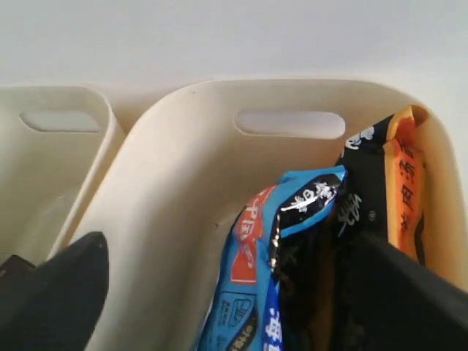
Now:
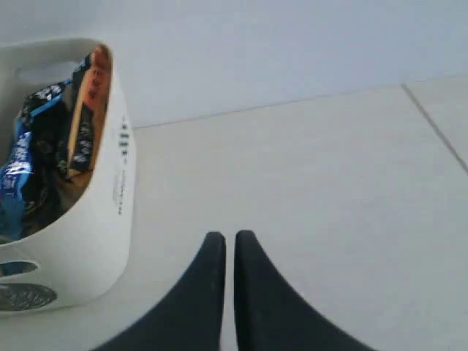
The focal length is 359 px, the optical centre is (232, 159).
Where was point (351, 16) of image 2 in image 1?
out of view
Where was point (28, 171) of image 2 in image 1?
out of view
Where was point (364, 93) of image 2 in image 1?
out of view
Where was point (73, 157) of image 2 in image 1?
out of view
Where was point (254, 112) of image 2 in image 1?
out of view
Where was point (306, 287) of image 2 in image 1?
out of view
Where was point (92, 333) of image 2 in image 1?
out of view
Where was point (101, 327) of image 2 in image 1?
out of view
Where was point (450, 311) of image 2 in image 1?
out of view
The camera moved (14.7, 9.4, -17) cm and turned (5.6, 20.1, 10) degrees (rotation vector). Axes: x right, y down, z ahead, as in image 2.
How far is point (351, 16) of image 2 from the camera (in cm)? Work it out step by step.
Same point in image 1: out of view, so can't triangulate
Estimated depth ≈ 41.3 cm
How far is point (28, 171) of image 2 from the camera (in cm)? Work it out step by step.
Same point in image 1: out of view, so can't triangulate
Estimated depth ≈ 29.8 cm
